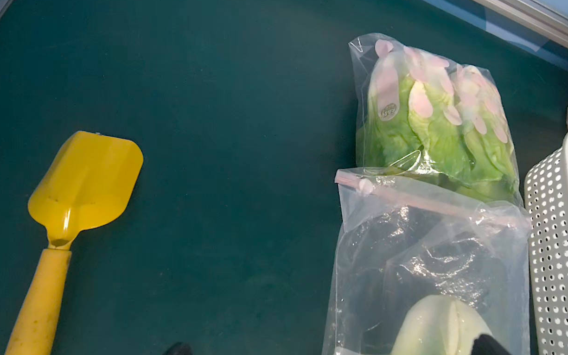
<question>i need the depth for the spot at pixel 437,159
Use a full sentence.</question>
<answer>Seen from the camera, the spot at pixel 437,159 lies at a depth of 29.0 cm.</answer>
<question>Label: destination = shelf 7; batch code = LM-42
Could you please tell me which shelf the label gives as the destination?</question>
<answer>The label gives shelf 7 as the destination.</answer>
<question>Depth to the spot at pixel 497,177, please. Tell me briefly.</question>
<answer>The spot at pixel 497,177 sits 30.0 cm from the camera.</answer>
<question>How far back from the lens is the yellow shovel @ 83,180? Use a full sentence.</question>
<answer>From the lens, the yellow shovel @ 83,180 is about 26.3 cm away.</answer>
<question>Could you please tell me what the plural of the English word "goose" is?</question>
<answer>The plural of "goose" is "geese".</answer>
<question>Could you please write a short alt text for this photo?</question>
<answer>A yellow scoop and clear bags of pale green vegetables rest on a dark green surface beside a white basket.</answer>
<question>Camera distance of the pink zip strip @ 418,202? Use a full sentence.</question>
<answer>Judging by eye, the pink zip strip @ 418,202 is 28.5 cm from the camera.</answer>
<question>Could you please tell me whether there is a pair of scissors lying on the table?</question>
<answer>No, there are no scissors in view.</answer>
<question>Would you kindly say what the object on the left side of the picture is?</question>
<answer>A yellow shovel</answer>
